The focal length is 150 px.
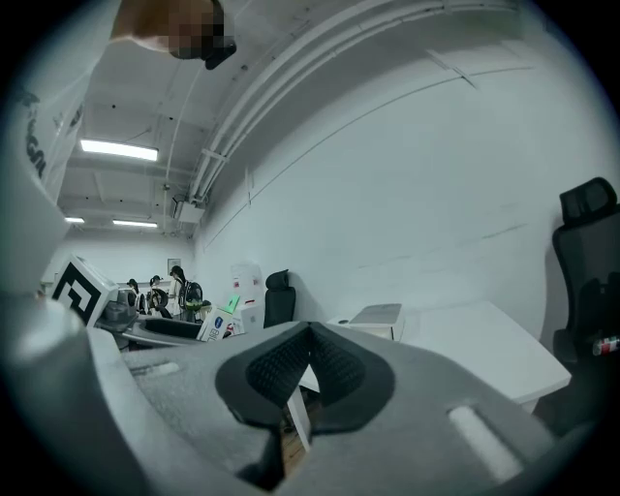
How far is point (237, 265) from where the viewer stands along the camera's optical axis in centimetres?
146.5

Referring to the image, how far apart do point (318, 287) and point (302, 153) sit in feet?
3.98

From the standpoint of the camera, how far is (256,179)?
177.4 cm

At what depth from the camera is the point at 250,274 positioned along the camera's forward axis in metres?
1.52

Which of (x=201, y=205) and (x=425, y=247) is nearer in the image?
(x=425, y=247)

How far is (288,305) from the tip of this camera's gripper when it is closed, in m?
1.02

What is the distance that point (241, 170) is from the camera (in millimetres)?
2105

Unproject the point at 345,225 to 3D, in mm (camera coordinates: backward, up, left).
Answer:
(-962, 153, -230)

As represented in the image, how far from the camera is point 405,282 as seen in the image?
710 millimetres

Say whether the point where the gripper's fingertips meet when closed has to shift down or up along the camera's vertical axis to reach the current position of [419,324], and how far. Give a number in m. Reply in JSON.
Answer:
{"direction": "down", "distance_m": 0.291}

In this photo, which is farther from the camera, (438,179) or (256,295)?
(256,295)

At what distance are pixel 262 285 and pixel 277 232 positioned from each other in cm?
63.6

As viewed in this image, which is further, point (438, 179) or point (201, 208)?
point (201, 208)

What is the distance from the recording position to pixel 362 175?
2.921 ft

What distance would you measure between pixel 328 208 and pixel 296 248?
1.403 feet

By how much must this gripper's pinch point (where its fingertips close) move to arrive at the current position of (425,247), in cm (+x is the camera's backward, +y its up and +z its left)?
(-54.8, 5.6, -60.8)

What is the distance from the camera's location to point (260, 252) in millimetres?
1600

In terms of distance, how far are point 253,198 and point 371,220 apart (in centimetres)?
153.0

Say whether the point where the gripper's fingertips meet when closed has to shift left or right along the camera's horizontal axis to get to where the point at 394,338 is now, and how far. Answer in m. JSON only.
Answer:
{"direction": "right", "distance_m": 0.318}

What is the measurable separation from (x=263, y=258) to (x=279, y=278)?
0.49 meters

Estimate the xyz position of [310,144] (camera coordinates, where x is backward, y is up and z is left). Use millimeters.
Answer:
(-1199, 961, 6)

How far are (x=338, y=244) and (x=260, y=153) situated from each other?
175.8 centimetres

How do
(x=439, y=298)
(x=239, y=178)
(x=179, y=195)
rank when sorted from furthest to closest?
(x=179, y=195) → (x=239, y=178) → (x=439, y=298)

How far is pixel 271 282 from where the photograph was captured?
1.26 meters

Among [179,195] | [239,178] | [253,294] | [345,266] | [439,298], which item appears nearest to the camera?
[439,298]

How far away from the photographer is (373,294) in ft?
2.69

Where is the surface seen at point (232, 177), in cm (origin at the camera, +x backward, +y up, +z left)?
(-236.9, 130.2, 146.3)
